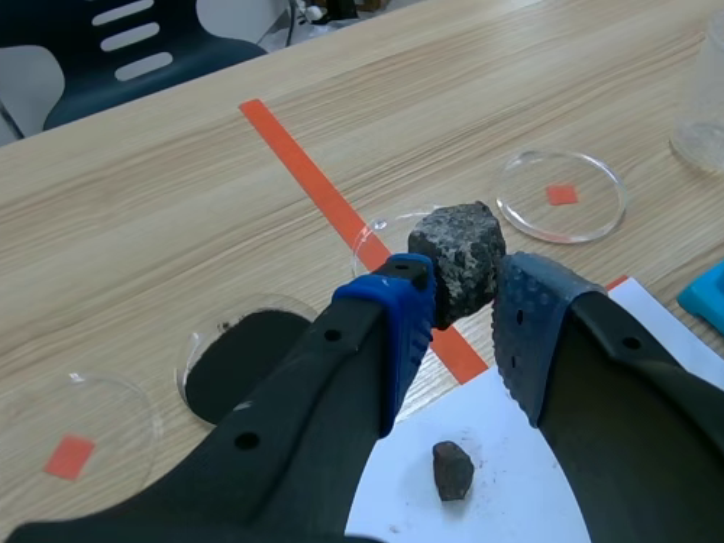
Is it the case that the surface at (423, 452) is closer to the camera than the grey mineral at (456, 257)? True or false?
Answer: false
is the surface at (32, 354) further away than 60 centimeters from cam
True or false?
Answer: false
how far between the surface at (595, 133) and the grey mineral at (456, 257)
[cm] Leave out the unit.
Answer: 35.0
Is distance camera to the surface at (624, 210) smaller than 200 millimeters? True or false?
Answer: false
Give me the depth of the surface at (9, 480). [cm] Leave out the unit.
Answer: 30.1
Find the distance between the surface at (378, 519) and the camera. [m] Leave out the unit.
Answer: 0.273
